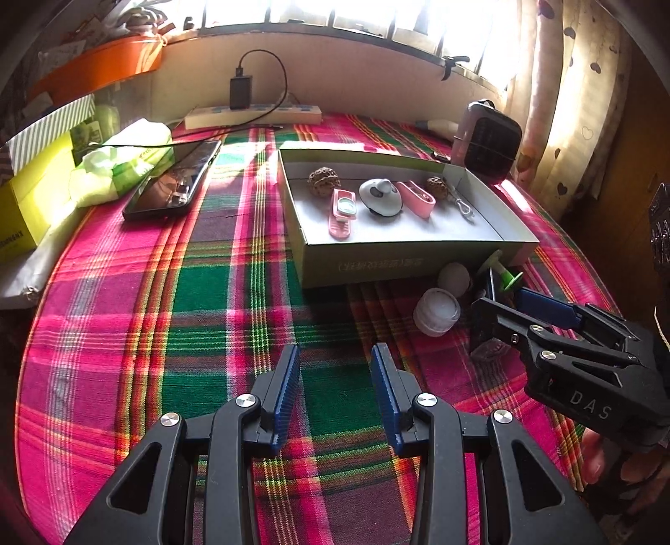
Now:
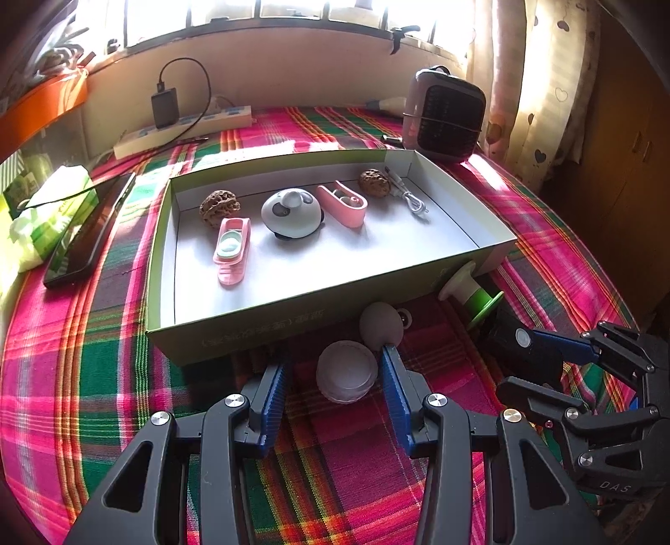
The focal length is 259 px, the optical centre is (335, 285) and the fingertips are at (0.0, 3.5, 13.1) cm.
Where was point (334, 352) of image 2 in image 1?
[432, 293]
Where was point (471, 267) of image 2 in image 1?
[500, 254]
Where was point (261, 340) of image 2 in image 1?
[371, 276]
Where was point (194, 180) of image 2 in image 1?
[297, 155]
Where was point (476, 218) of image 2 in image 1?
[510, 225]
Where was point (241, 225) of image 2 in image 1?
[350, 196]
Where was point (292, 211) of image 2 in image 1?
[384, 195]
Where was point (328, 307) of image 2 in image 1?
[426, 257]
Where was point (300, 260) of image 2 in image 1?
[390, 230]
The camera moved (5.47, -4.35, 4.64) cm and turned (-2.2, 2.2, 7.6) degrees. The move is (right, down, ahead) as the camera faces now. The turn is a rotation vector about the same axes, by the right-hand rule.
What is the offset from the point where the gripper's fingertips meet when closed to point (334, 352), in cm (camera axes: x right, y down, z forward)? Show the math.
In image 1: (432, 293)
Lens distortion: small
Corrected for the turn = (432, 293) rotated by (2.2, -2.2, -7.6) degrees = (420, 271)
Shift in x = 420 - 334 = 86 px
Pixels from centre = 420 - 335 = 85 px
Depth = (focal length × move right - pixels from centre × move ahead) / shift = (259 × 5.47 - 85 × 4.64) / 86 = (1416.73 - 394.4) / 86 = 1022.33 / 86 = 11.9 cm
Right of the camera = (x - centre x) × depth / focal length = (334 - 335) × 11.9 / 259 = 0.0 cm
Down from the camera = (y - centre y) × depth / focal length = (352 - 285) × 11.9 / 259 = 3.1 cm
Offset = (right, down, depth) - fingertips = (0.0, 3.1, 11.9) - (0.0, 3.5, 13.1) = (0.0, -0.4, -1.2) cm
Between the fingers? yes
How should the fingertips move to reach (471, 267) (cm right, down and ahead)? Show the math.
In image 1: (500, 254)
Lens distortion: too large to triangulate
Depth by eye ≈ 14.5 cm
Right of the camera ≈ 8.5 cm
Down from the camera ≈ -1.1 cm
Offset = (right, down, depth) - fingertips = (8.5, -1.1, 14.5) - (0.0, 3.5, 13.1) = (8.5, -4.6, 1.4) cm
Between the fingers? no
